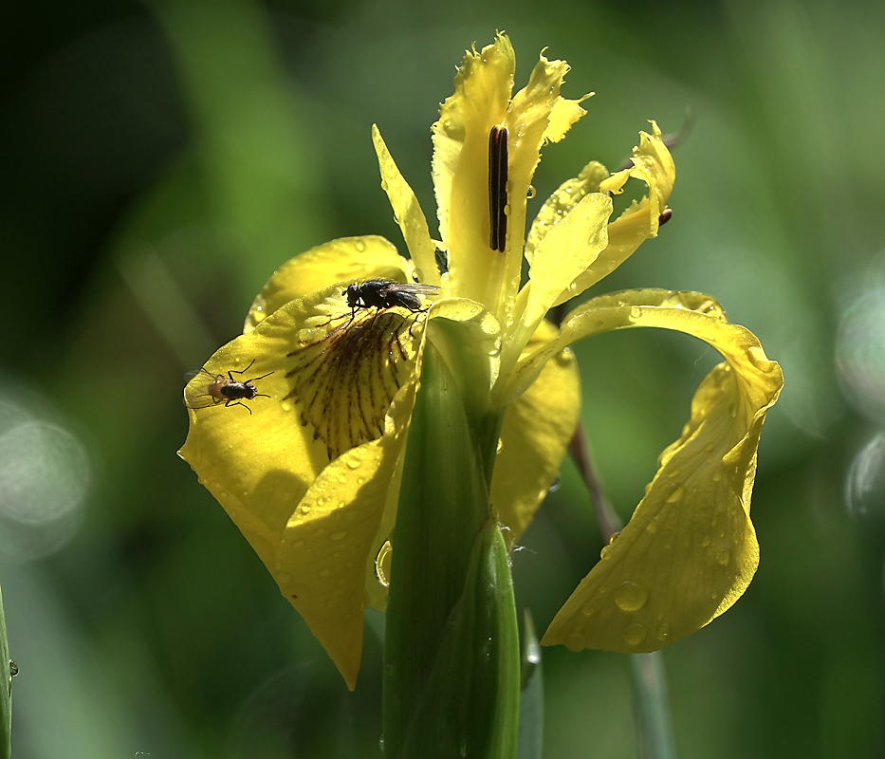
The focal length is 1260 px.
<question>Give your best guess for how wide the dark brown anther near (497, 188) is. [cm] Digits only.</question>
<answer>0.2</answer>
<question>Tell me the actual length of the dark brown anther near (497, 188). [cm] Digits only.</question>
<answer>1.6</answer>
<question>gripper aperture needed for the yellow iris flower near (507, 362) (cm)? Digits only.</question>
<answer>7.2</answer>
